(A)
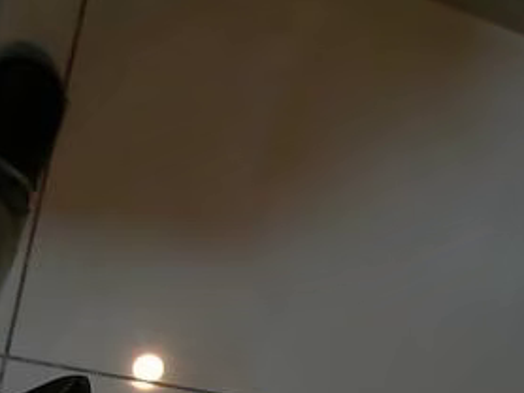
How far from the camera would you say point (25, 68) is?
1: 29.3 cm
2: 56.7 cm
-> 2
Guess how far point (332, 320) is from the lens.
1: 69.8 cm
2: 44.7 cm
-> 1
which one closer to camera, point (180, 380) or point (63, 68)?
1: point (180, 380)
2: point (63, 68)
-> 2
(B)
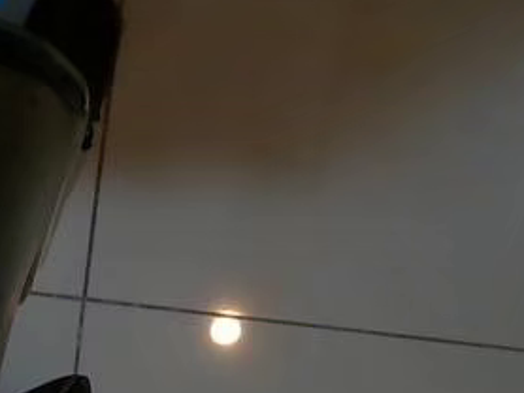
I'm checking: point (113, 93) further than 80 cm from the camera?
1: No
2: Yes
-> 1
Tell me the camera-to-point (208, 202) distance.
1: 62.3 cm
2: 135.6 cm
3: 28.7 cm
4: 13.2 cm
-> 1
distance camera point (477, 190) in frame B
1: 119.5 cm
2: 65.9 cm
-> 2
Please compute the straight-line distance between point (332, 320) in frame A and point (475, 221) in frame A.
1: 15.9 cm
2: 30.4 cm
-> 1
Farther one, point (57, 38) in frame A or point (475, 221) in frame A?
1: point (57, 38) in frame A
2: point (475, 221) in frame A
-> 2
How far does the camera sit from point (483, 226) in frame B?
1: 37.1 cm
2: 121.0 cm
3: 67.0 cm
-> 3
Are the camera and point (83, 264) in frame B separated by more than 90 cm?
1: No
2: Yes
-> 1
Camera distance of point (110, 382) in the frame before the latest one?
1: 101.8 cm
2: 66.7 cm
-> 2
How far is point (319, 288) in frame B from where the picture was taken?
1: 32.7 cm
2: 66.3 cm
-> 2
